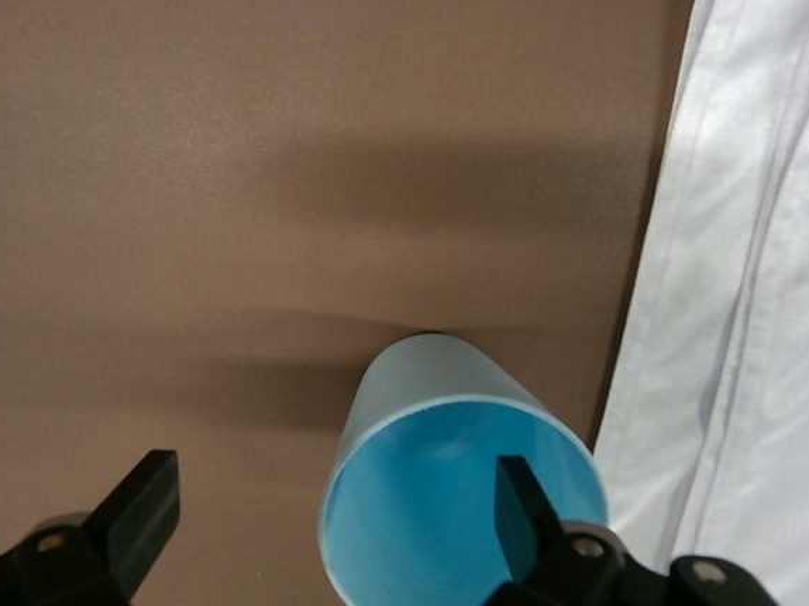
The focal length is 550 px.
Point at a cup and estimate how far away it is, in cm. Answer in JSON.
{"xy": [406, 532], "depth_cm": 18.7}
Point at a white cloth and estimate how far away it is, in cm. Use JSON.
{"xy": [708, 447], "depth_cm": 22.5}
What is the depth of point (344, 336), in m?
0.218
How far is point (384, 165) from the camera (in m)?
0.205
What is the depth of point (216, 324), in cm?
21.6
